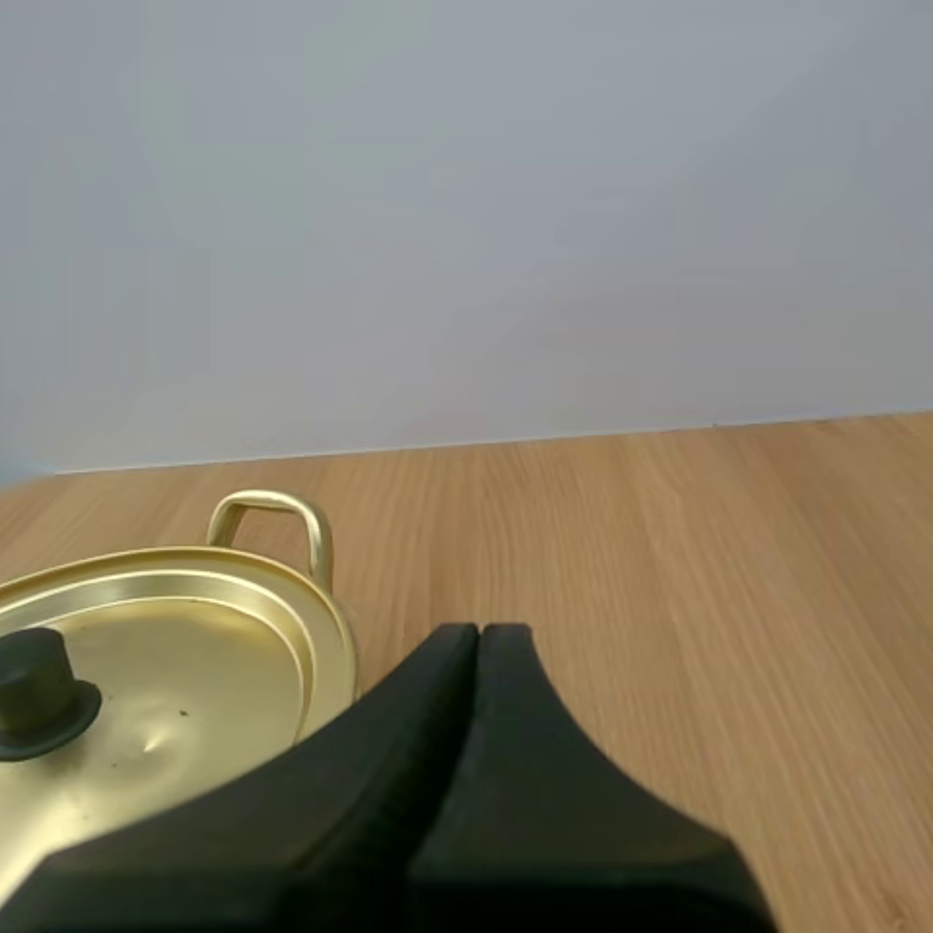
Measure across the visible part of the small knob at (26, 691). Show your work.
True size ~ 3.2 cm
Edge pixels: (0, 639), (55, 748)
Apparent size = sqrt((55 - 0)**2 + (748 - 639)**2) = 122 px
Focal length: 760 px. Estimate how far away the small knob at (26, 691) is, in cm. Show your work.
Depth = focal length * true size / apparent size = 760 * 3.2 / 122 = 19.9 cm
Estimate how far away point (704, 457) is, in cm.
47.0
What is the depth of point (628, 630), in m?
0.337
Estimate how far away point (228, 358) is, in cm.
47.1
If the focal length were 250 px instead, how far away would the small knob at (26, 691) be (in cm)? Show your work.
Depth = focal length * true size / apparent size = 250 * 3.2 / 122 = 6.6 cm
